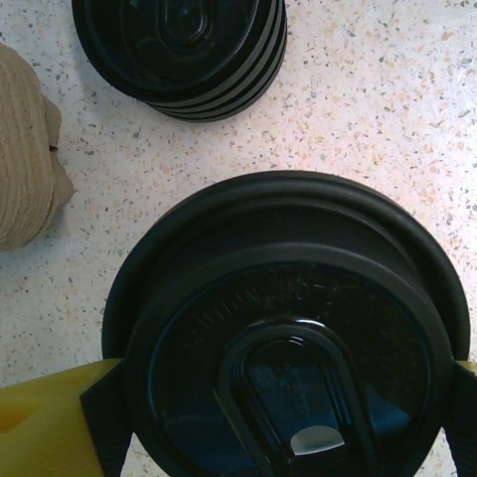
**If this photo were printed on thin paper and held up to a light, would the carrier look to the left or right of the round black plastic lid when seen from the back?
A. left
B. right**
B

**Would a depth camera at this viewpoint give the round black plastic lid a greater depth reading than the carrier?
A. yes
B. no**
B

**Scanning the image from left to right, is the carrier passed before the round black plastic lid?
A. no
B. yes**
B

**In a camera coordinate system whose z axis points into the scene, would the round black plastic lid sit at a higher z than the carrier?
A. yes
B. no**
B

